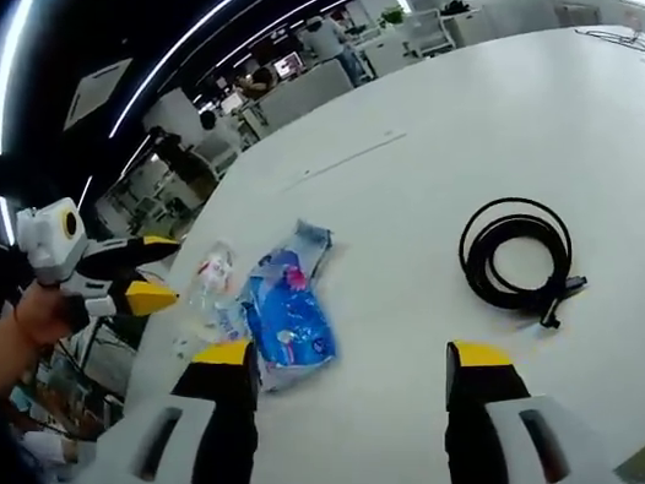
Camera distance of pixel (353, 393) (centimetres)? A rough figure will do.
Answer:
Maybe 20 cm.
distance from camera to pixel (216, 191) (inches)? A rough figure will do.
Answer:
Approximately 37 in.
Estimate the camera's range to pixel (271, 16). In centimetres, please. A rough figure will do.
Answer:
363 cm, roughly.
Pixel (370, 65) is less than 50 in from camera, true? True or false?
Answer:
False
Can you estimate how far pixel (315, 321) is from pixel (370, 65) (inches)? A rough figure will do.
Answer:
Close to 122 in.
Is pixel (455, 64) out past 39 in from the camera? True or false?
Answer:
False
